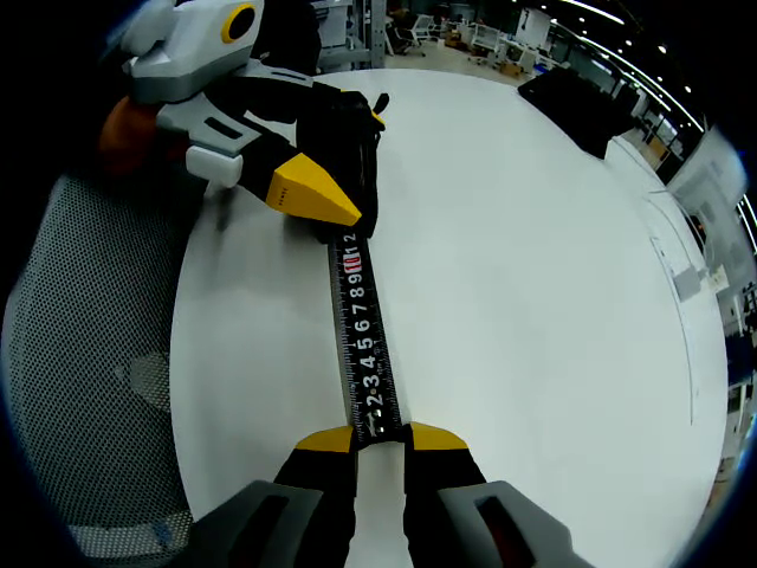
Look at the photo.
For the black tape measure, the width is 2 cm.
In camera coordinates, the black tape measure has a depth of 12 cm.
